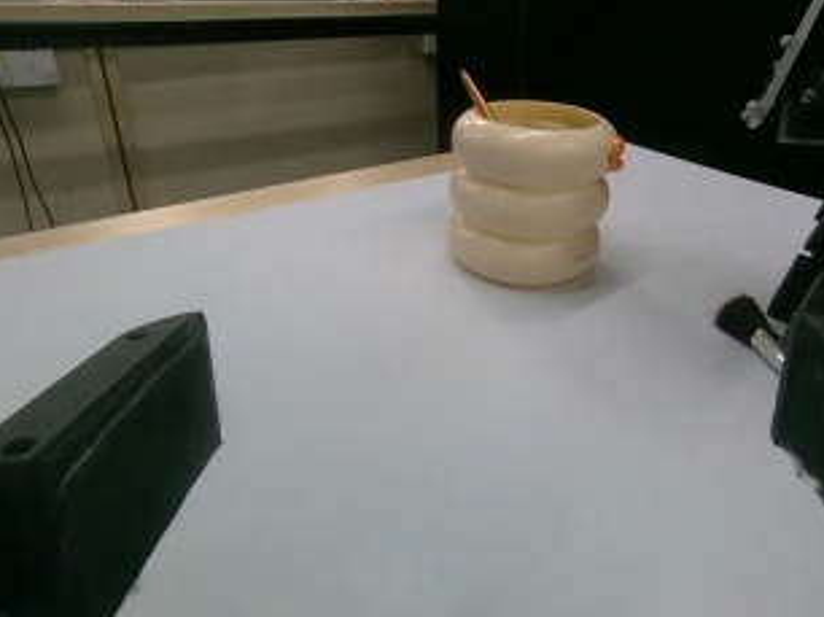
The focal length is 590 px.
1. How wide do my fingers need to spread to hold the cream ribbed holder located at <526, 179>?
Looks like 95 millimetres.
